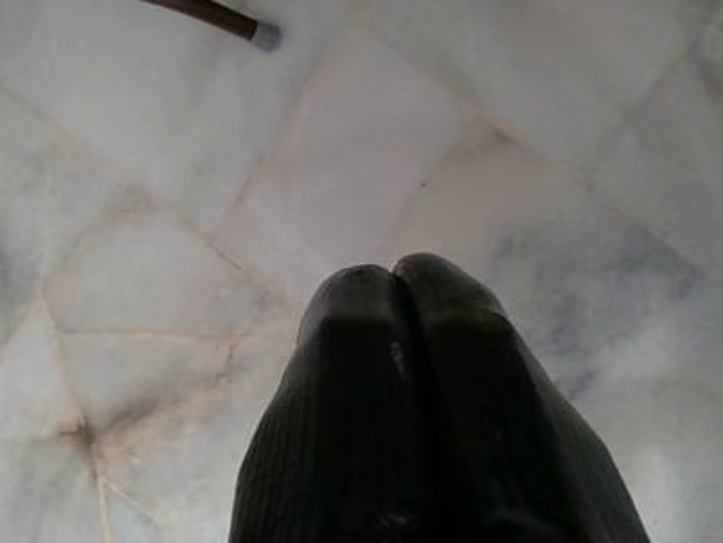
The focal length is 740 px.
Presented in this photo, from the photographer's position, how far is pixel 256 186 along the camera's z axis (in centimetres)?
71.2

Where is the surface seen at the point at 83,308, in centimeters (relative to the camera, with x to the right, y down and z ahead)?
(-27.2, 3.6, 71.5)

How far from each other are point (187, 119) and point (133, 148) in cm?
6.2

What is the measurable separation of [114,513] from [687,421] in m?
0.53

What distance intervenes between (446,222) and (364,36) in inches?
7.97

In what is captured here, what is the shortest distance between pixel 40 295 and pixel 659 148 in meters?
0.61

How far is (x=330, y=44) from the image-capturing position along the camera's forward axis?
2.371 feet

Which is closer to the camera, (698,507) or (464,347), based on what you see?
(464,347)

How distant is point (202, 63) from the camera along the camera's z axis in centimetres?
73.2

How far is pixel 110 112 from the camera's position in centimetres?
73.5

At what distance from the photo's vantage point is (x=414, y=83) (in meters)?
0.71

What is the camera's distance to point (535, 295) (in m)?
0.68

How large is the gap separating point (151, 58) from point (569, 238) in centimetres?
44.8

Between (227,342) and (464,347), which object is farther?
(227,342)

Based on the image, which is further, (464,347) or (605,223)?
(605,223)

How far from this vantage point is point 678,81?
0.69 m

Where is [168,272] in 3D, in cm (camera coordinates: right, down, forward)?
(-18.7, 0.1, 71.1)

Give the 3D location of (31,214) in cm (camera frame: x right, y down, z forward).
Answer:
(-33.2, -5.7, 73.0)

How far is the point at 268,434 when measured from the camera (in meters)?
0.07

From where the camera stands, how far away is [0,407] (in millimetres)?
713

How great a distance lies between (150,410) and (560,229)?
420 mm
